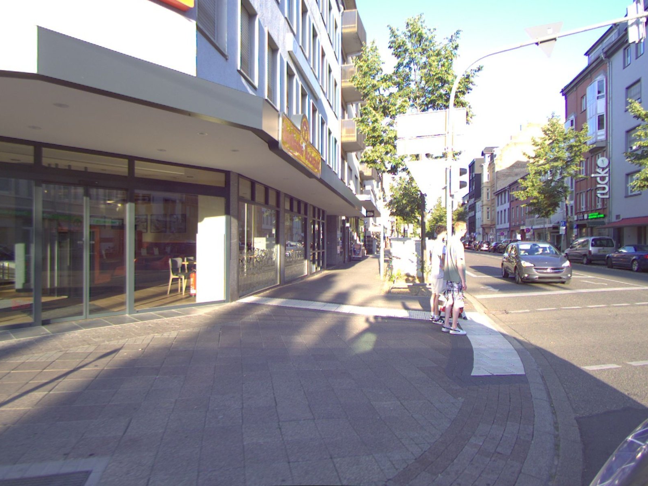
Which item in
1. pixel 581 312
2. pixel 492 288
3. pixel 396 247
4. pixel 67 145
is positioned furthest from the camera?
pixel 396 247

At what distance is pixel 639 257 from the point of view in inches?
813

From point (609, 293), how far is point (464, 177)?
19.5 feet

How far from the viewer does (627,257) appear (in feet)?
70.8

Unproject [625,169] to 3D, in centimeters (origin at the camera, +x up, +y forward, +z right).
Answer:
(529, 3045, 2252)

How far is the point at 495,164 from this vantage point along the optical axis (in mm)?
73470

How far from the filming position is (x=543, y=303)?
9.69m

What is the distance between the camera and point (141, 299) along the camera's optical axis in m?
8.16

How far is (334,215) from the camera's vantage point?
73.0 feet

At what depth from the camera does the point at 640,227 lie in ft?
93.4

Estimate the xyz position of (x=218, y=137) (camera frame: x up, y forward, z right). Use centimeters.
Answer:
(152, 593, -158)

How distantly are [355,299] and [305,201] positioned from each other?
20.6 ft

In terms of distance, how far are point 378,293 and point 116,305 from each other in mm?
6200

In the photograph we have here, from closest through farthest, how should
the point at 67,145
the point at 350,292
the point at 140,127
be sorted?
the point at 140,127 → the point at 67,145 → the point at 350,292

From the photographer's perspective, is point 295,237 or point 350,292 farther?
point 295,237

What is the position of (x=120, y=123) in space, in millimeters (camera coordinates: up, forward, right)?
(1520, 5231, -2678)

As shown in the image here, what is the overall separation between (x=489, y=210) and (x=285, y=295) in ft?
250

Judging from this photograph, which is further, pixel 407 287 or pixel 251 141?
pixel 407 287

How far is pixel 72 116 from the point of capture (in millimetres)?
4919

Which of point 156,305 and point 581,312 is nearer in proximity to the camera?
point 156,305

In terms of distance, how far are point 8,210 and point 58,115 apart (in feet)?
5.88

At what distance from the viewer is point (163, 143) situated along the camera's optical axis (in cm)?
626

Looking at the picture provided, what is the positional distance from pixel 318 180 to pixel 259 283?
9.69 feet
